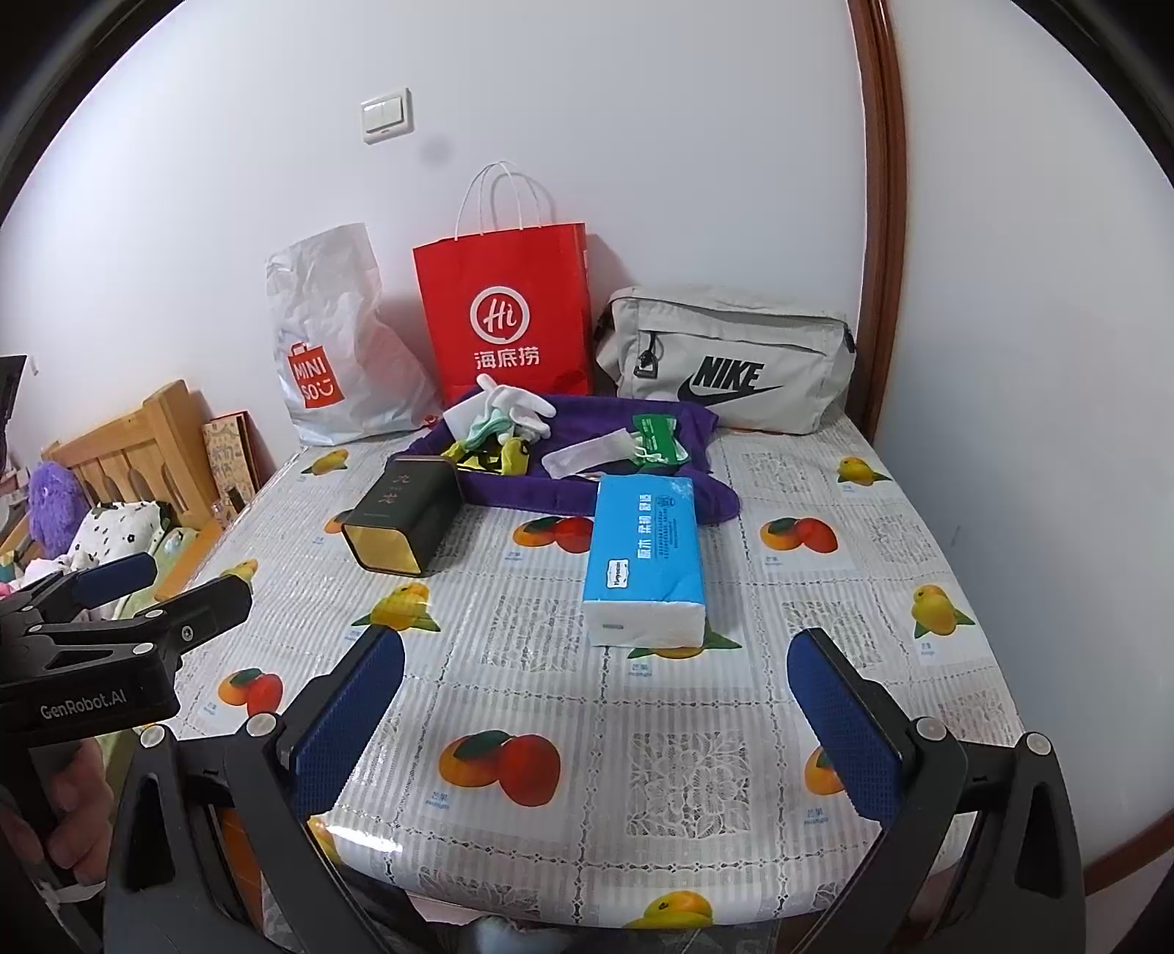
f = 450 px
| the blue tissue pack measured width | 3.3 inches. |
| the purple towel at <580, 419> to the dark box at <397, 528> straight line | 12.9 inches. |
